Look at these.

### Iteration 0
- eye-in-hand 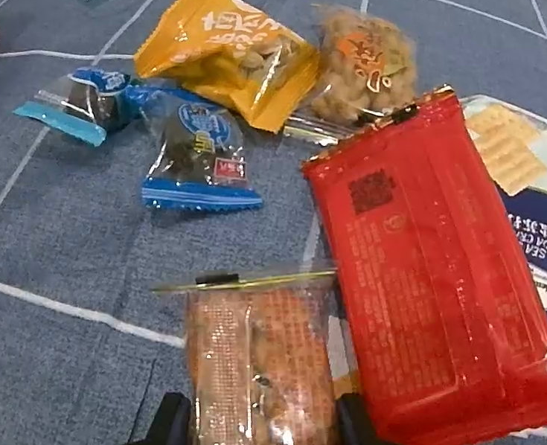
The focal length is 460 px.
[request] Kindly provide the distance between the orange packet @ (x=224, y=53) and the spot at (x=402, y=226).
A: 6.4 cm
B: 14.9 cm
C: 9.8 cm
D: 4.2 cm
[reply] C: 9.8 cm
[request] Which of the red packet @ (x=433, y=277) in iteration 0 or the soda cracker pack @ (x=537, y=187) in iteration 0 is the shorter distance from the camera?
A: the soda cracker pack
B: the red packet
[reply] B: the red packet

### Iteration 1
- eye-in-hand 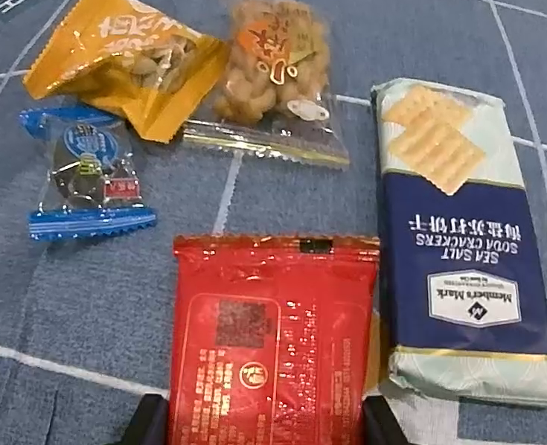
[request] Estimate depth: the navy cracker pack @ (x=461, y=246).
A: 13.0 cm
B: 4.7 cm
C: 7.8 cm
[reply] A: 13.0 cm
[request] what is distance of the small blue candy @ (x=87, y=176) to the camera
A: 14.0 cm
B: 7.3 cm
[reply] A: 14.0 cm

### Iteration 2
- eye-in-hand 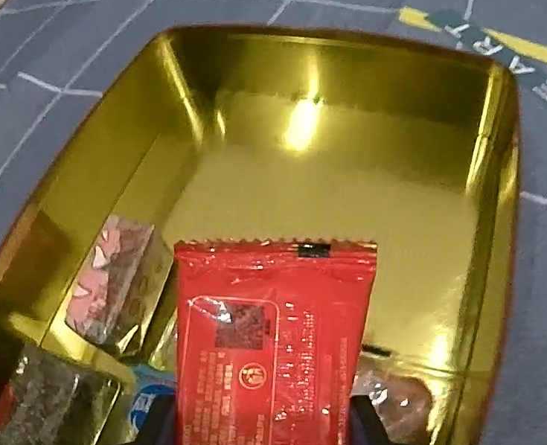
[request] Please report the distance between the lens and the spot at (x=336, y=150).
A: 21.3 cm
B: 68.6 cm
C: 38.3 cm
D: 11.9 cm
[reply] A: 21.3 cm
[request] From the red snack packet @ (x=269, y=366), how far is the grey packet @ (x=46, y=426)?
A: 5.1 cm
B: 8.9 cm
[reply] B: 8.9 cm
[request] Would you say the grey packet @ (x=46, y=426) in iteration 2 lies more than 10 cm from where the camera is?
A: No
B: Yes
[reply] B: Yes
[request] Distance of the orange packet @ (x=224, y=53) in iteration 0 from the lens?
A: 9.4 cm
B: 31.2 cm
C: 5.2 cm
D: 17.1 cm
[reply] D: 17.1 cm
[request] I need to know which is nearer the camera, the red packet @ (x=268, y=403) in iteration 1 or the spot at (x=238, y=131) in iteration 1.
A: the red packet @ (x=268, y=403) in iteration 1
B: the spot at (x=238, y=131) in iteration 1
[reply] A: the red packet @ (x=268, y=403) in iteration 1
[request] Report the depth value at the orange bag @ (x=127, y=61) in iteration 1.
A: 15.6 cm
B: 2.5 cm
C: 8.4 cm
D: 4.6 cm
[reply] A: 15.6 cm
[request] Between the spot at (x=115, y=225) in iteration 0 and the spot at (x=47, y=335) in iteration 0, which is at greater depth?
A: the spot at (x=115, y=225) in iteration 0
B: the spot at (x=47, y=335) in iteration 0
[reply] A: the spot at (x=115, y=225) in iteration 0
